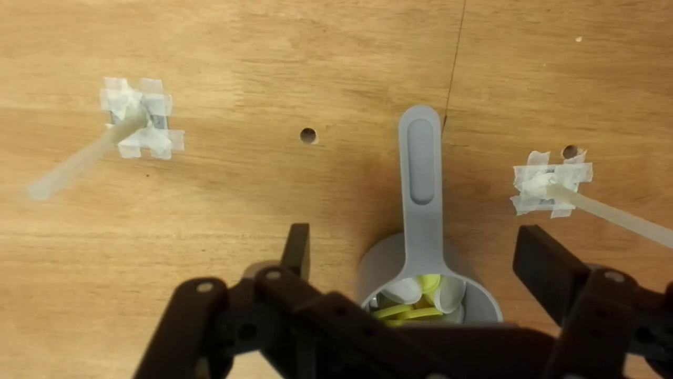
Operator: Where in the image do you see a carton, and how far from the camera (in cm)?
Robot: I can't answer that: there isn't a carton in the photo.
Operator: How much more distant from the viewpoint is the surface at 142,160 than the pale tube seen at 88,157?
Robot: The gap is 6.9 cm.
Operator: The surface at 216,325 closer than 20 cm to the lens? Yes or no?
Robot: Yes.
